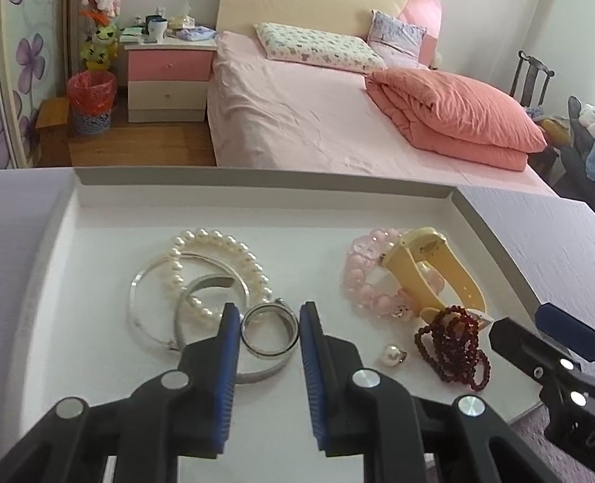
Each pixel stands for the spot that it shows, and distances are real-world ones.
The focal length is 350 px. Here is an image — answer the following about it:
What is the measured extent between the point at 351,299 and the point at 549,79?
3.036 meters

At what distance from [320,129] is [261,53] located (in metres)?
0.765

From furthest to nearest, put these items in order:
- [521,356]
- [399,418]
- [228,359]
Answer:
1. [521,356]
2. [228,359]
3. [399,418]

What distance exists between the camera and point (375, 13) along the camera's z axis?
1753mm

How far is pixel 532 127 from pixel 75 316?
162.3 centimetres

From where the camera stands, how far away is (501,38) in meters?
2.194

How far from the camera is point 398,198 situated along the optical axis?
0.295 metres

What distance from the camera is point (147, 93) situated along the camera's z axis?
1.564 meters

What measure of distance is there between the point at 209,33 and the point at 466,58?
1.991 m

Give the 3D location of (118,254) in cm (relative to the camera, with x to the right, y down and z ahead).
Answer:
(-11.2, 0.9, 20.0)

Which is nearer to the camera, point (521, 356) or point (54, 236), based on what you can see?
point (521, 356)

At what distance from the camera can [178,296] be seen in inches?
7.35

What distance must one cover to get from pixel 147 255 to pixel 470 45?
9.596 ft

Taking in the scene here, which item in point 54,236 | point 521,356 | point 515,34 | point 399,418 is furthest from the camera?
point 515,34

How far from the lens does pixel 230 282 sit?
0.200 meters

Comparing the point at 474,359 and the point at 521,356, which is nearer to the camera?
the point at 521,356

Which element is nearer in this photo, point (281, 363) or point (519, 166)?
point (281, 363)

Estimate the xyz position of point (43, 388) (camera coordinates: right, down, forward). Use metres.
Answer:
(-0.123, 0.075, 0.127)

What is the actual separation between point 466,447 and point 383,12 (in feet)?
7.776

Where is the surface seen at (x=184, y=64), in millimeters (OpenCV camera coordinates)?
(-551, -885, 1519)

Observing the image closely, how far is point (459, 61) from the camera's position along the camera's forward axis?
7.497ft

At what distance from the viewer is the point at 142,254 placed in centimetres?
20.5

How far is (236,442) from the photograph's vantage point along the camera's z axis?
0.143 metres
